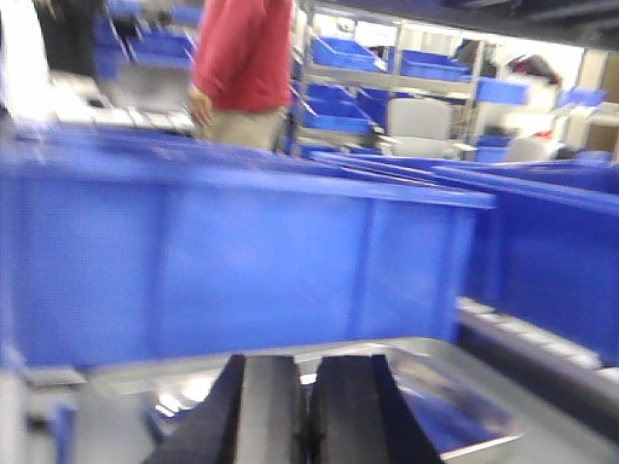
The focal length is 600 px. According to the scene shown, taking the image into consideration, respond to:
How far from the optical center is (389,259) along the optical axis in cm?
60.3

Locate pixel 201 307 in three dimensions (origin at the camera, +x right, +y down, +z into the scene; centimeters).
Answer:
(-9.3, 6.5, 51.0)

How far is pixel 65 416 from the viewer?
1.342 ft

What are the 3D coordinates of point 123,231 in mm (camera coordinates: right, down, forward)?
(-146, -1, 467)

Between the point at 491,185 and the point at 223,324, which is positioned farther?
the point at 491,185

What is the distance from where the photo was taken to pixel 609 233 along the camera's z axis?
0.626 metres

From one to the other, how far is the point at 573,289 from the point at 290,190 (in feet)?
1.157

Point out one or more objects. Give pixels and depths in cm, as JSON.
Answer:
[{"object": "silver trays", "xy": [495, 421], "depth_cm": 45.0}]

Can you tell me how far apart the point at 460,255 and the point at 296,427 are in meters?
0.574

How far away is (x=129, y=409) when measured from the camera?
0.430 metres

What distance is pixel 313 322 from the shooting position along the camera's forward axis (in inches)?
22.34

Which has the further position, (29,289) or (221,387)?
(29,289)

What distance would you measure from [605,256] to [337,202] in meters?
0.299

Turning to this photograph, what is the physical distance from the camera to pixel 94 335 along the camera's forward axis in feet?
1.563

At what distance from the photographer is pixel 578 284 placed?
2.170 ft

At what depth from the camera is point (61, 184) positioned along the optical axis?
43.8 centimetres

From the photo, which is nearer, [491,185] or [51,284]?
[51,284]

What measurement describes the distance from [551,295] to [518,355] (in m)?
0.120
